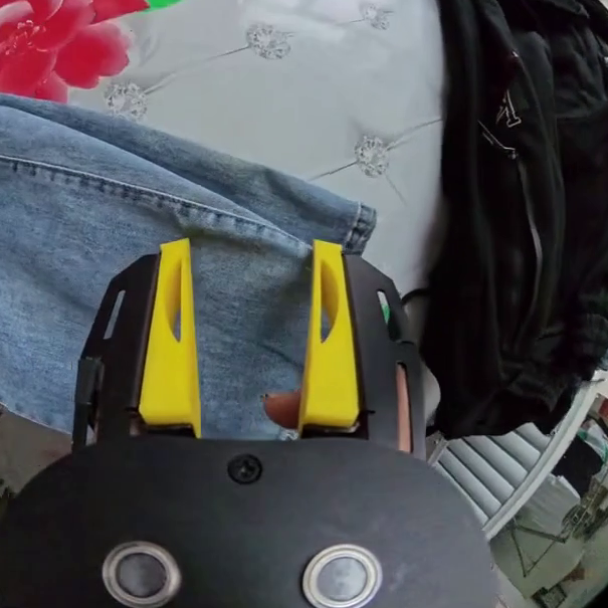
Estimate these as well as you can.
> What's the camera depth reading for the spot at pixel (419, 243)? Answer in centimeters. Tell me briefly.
It's about 26.4 centimeters away.
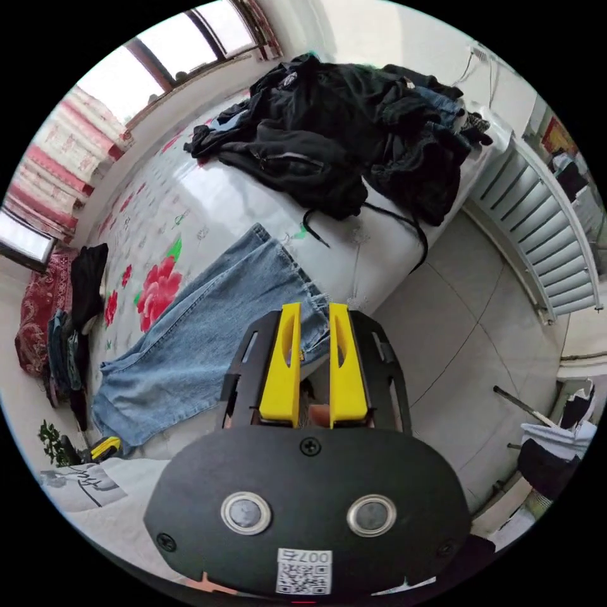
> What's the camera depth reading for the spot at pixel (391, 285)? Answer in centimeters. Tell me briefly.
It's about 28.8 centimeters away.
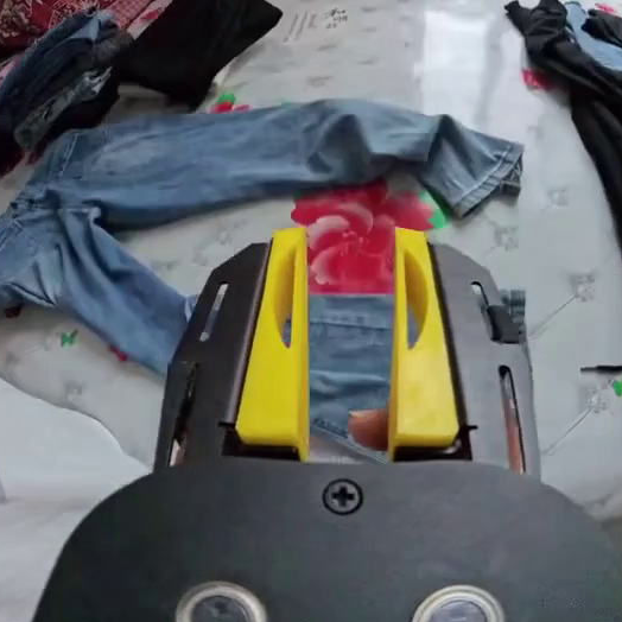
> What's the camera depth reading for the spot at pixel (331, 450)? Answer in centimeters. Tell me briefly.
It's about 36.9 centimeters away.
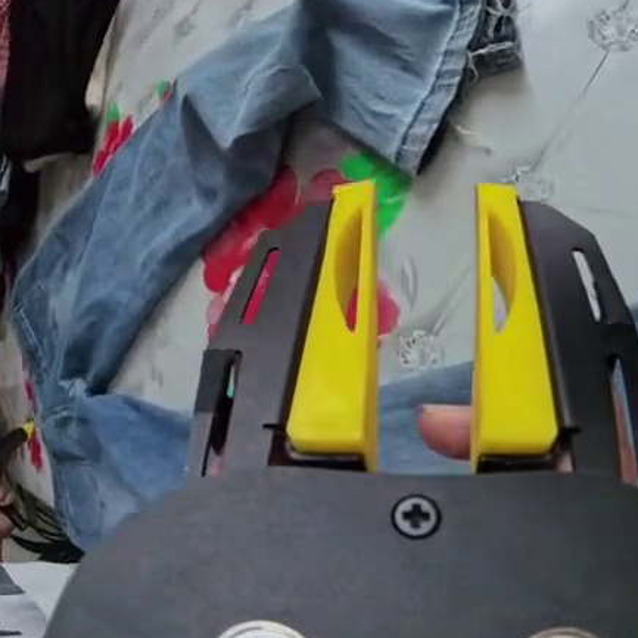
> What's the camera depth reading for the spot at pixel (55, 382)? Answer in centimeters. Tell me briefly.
It's about 60.4 centimeters away.
